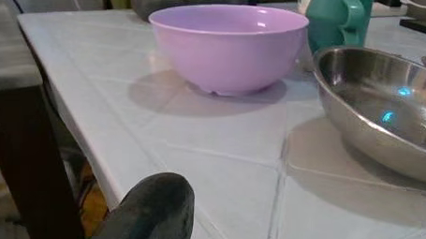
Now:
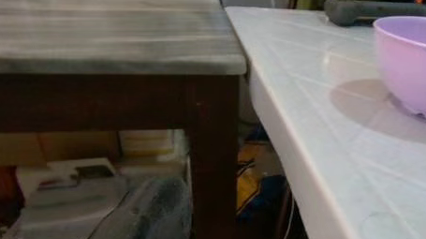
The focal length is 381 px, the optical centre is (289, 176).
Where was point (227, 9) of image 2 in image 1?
[19, 17]
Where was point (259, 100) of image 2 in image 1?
[60, 108]
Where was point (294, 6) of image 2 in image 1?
[108, 5]
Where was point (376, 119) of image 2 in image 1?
[171, 104]
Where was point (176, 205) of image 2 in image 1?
on the gripper
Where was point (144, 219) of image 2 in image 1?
on the gripper
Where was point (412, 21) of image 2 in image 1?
[192, 9]
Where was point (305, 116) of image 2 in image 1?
[99, 113]
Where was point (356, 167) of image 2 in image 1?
[144, 149]
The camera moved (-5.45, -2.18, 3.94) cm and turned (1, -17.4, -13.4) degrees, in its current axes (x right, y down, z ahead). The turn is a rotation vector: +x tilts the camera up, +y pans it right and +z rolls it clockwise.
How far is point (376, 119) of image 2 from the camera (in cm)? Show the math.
Same point in image 1: (171, 104)
Lens distortion: small
Without the rotation = (171, 104) rotated by (-1, 17.4, 13.4) degrees = (307, 102)
Parallax in x = 307 - 376 = -69 px
Pixels from centre = 307 - 289 = 18 px
Depth = (focal length × move right - pixels from centre × move ahead) / parallax = (381 × (-5.45) - 18 × 3.94) / (-69) = (-2076.45 - 70.92) / (-69) = -2147.37 / (-69) = 31.1 cm
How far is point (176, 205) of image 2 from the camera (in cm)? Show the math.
Same point in image 1: it moves with the camera, so can't triangulate
Estimated depth ≈ 8.8 cm
